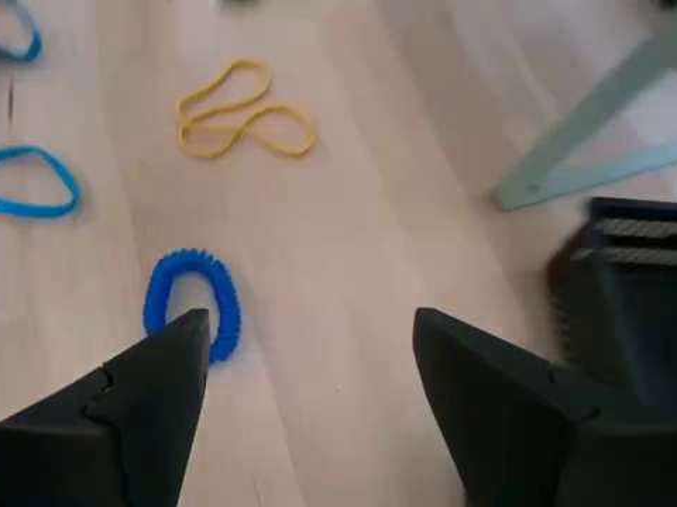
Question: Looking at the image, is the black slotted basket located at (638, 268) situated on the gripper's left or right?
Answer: right

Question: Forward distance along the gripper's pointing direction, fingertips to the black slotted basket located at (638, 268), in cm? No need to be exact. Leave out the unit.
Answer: 14

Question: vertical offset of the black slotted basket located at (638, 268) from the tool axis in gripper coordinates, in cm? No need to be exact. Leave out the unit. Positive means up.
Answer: -4

